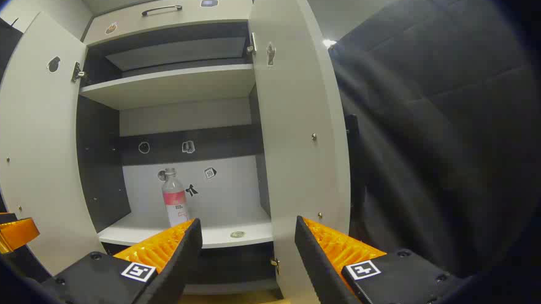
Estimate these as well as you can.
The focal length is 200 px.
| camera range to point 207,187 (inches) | 26.7 |
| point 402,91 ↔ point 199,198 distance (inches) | 40.8 |
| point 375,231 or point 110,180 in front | point 110,180 |
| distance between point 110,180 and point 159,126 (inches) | 11.4 |
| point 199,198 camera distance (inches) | 26.5 |
